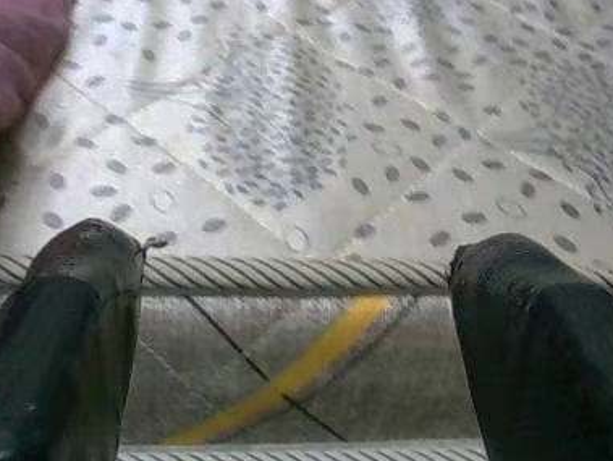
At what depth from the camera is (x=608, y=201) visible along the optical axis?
0.268 metres

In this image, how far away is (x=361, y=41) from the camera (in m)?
0.309

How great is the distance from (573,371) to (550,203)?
0.673 feet

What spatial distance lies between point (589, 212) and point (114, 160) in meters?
0.180

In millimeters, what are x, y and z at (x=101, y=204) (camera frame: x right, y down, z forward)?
(-71, -9, 220)

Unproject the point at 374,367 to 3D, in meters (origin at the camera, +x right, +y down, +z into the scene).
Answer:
(0.022, 0.046, 0.226)

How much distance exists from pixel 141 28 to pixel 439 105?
13.4 centimetres

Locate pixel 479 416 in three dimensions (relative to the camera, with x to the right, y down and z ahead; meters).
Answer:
(0.025, 0.027, 0.098)

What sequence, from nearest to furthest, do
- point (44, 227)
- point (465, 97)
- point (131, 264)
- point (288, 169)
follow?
point (131, 264) → point (44, 227) → point (288, 169) → point (465, 97)

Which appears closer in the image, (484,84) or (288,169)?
(288,169)

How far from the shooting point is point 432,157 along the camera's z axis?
266 millimetres

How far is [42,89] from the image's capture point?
9.80 inches

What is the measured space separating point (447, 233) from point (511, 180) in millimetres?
43

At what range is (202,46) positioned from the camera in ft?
0.935

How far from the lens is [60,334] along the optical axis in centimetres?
6.4

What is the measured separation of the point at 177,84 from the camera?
266 millimetres

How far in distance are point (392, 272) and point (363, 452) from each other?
0.235 ft

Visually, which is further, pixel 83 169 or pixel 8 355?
pixel 83 169

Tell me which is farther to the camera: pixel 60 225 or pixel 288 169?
pixel 288 169

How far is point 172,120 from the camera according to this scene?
252mm

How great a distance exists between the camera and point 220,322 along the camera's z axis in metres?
0.209

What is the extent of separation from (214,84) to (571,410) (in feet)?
0.741

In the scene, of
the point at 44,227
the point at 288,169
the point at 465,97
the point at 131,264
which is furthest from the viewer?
the point at 465,97
